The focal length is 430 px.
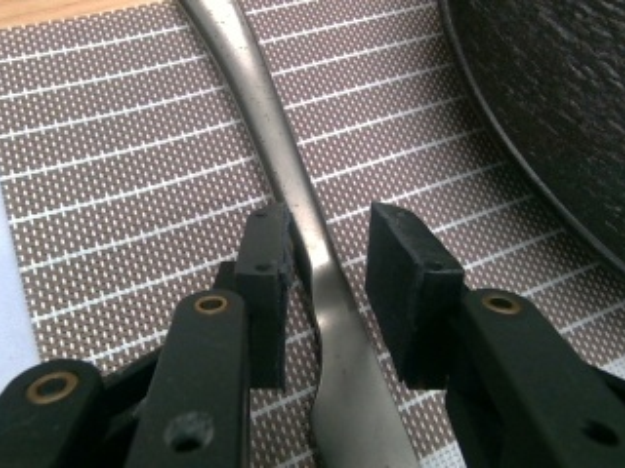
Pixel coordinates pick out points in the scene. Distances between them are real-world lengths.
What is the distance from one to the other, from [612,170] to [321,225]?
0.085 meters

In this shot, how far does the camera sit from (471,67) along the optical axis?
0.115 m

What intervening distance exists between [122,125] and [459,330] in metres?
0.102

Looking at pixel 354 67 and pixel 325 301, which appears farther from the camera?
pixel 354 67

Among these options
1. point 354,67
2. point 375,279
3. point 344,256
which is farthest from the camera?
point 354,67

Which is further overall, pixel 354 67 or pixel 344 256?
pixel 354 67

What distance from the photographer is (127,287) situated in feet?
0.337

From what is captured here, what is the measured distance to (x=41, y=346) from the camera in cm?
9.5

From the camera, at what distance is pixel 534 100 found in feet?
0.413

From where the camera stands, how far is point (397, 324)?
82mm

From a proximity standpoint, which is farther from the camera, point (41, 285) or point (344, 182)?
point (344, 182)

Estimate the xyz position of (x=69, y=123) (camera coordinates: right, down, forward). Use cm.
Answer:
(-6.8, -3.1, 11.4)

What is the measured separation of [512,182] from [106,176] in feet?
0.391

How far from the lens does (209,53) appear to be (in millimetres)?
130

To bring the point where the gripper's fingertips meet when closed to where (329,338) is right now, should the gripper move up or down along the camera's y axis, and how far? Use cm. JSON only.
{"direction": "down", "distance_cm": 2.4}

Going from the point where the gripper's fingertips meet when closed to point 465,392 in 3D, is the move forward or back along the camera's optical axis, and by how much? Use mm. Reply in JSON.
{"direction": "back", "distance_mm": 41}

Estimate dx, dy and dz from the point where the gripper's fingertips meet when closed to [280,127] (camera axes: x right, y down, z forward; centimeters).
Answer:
(-1.2, -3.3, 1.2)

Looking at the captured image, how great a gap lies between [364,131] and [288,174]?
0.029m

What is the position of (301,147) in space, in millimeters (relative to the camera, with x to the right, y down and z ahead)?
(-3, -26, 125)

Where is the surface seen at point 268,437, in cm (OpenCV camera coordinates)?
(-1.0, 4.8, 9.8)

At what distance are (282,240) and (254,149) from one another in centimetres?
4.9

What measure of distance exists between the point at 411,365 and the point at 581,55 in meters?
0.125

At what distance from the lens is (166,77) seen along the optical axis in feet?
0.409

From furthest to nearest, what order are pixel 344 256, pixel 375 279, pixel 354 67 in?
1. pixel 354 67
2. pixel 344 256
3. pixel 375 279

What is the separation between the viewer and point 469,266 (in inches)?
4.81

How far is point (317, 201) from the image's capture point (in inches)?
4.67

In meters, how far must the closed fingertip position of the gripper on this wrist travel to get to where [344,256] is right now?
0.009
